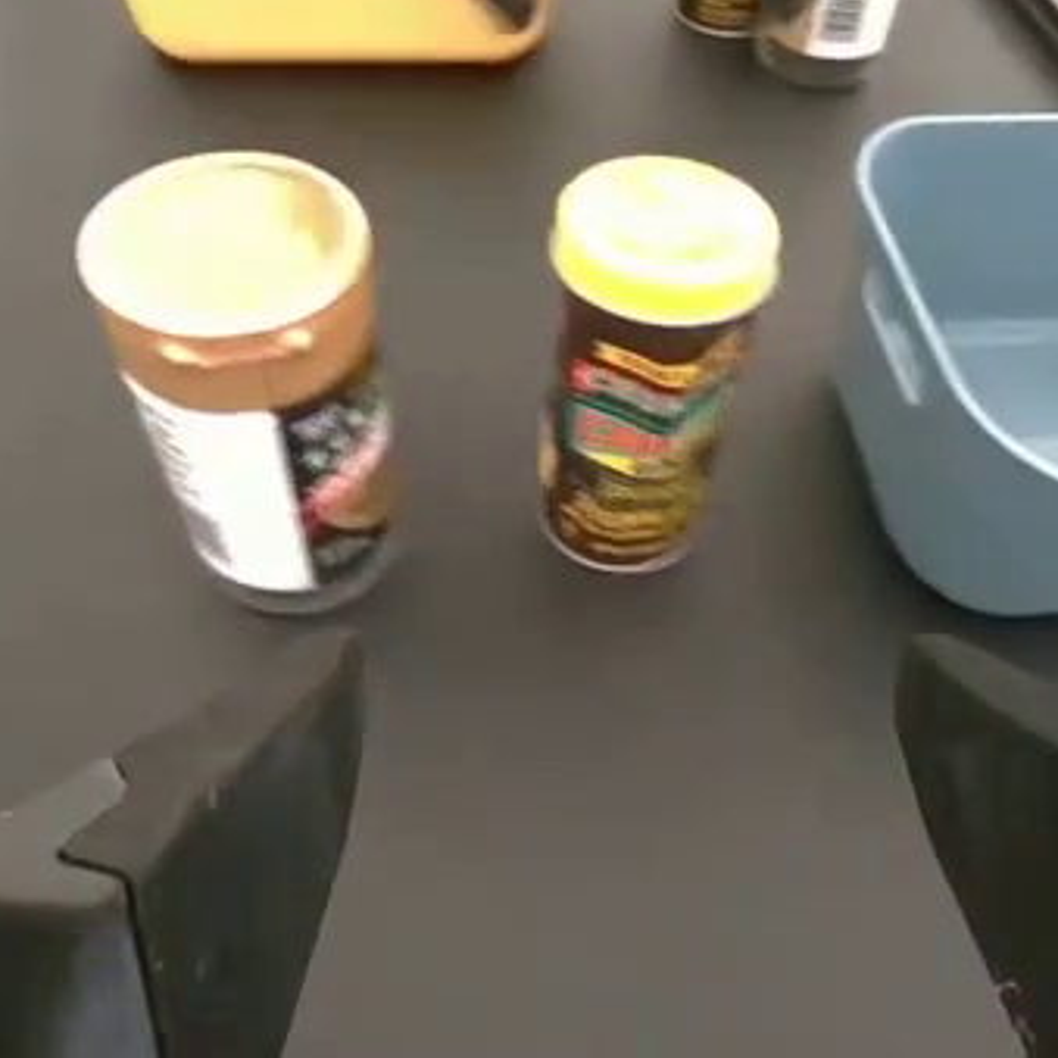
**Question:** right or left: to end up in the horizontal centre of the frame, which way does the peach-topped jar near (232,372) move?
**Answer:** right

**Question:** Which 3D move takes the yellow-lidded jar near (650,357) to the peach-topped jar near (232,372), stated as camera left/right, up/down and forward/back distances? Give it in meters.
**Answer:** left: 0.086 m, down: 0.007 m and back: 0.027 m

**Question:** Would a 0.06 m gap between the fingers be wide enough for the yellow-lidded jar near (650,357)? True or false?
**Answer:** true

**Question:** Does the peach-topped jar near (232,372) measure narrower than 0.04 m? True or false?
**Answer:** false

